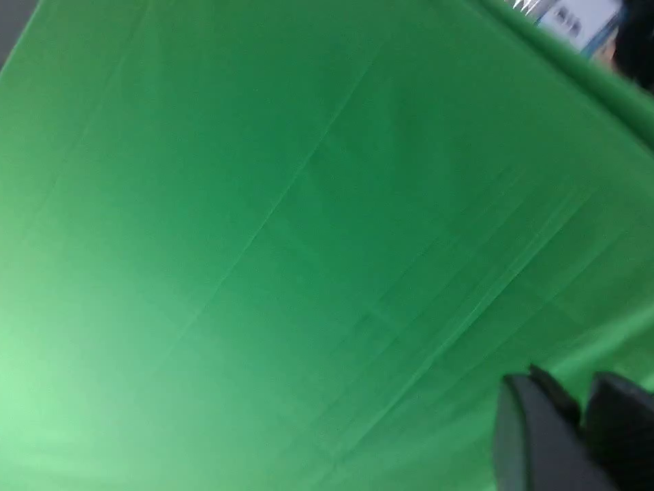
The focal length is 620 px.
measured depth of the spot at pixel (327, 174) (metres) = 0.61
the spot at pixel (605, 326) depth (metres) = 0.59
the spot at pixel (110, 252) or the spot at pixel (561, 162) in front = spot at pixel (561, 162)
